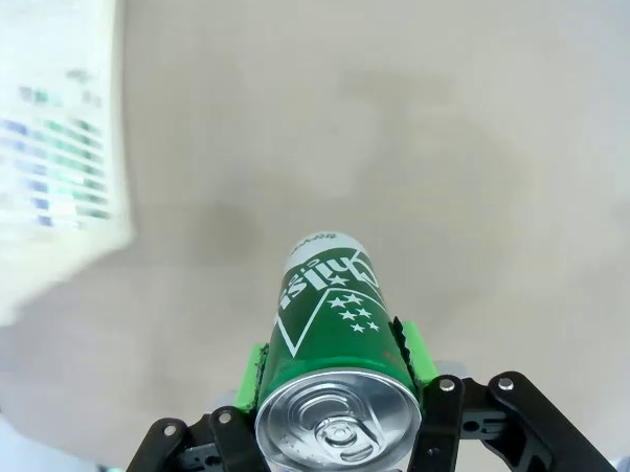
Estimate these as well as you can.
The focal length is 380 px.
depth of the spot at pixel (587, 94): 253 millimetres
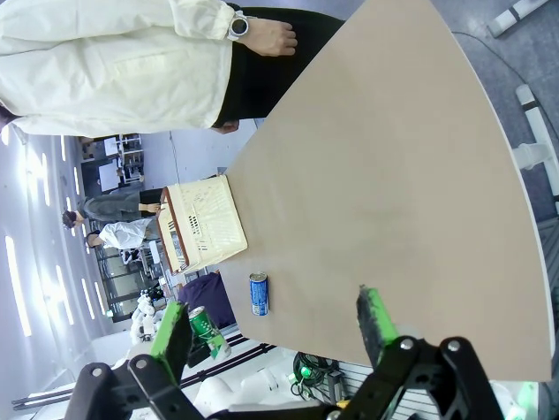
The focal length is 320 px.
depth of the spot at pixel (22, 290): 2825 millimetres
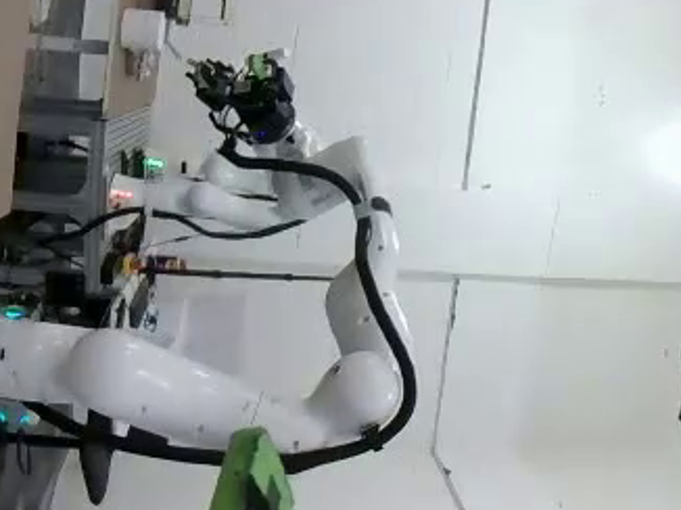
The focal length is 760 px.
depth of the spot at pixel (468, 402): 4790 millimetres
